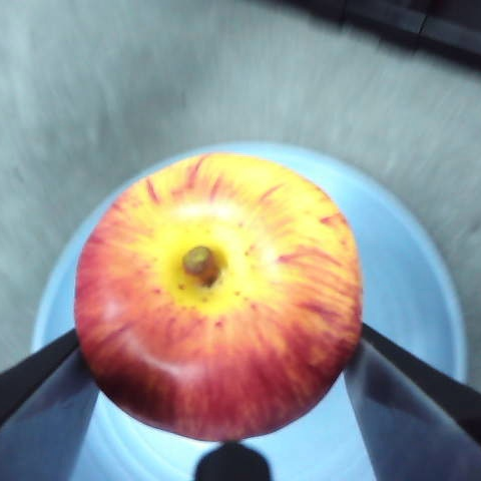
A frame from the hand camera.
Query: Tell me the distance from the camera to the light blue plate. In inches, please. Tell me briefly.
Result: Roughly 8.7 inches.
